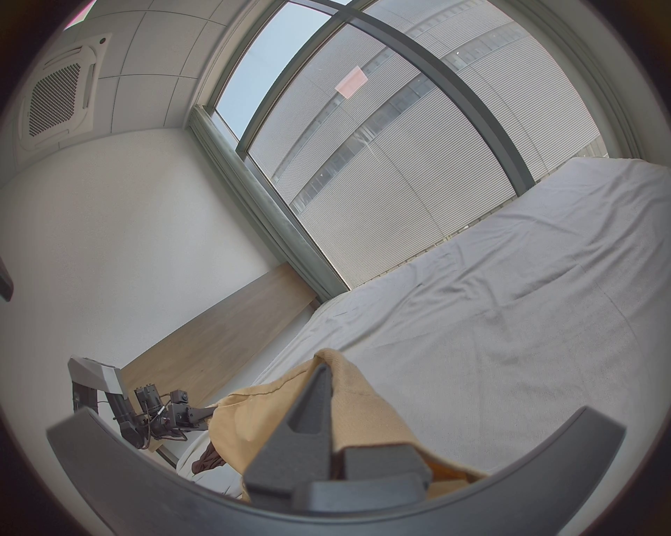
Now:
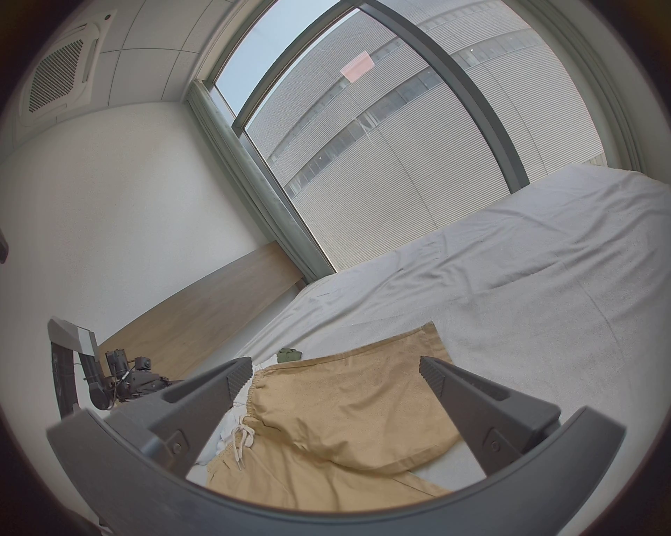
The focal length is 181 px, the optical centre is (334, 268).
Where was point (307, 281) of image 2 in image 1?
[321, 300]
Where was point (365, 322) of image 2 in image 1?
[392, 343]
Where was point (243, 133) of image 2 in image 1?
[248, 156]
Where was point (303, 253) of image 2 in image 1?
[316, 273]
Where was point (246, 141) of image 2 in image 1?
[250, 164]
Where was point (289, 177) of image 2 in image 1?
[292, 196]
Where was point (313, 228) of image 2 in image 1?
[324, 246]
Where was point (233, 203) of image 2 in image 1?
[242, 227]
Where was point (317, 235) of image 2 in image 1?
[328, 253]
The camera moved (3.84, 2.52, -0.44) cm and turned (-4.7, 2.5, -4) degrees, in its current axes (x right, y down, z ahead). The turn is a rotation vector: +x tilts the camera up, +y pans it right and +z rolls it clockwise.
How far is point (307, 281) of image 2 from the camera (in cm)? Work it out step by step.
Match in image 1: (321, 300)
Lens distortion: small
Corrected for the turn = (321, 300) rotated by (4.7, -2.5, 4) degrees = (312, 284)
Parallax in x = 312 - 307 = 5 px, too small to triangulate
Estimated depth ≈ 154.8 cm
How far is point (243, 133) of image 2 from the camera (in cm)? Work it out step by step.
Match in image 1: (248, 156)
Lens distortion: too large to triangulate
Estimated depth ≈ 135.5 cm
